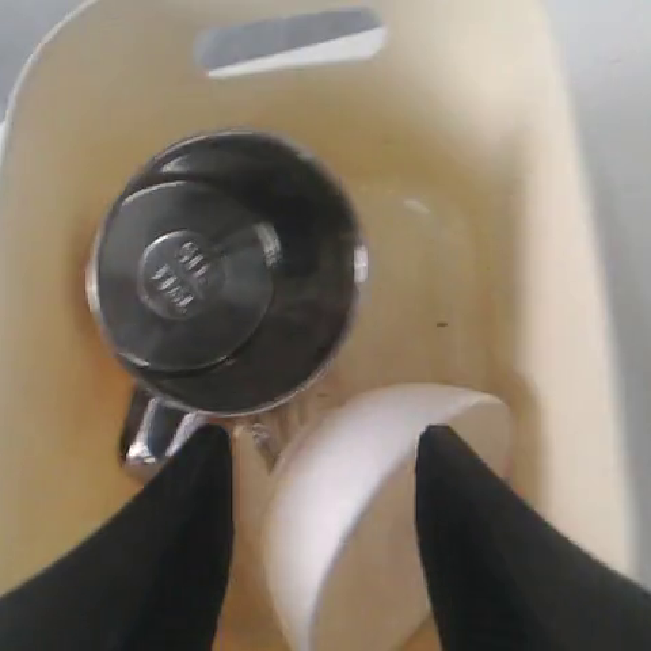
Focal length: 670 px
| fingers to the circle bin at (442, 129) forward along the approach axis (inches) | 8.3 |
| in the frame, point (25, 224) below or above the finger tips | above |
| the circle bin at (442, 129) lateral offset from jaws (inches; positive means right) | 2.2 |
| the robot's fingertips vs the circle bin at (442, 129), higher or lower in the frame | lower |
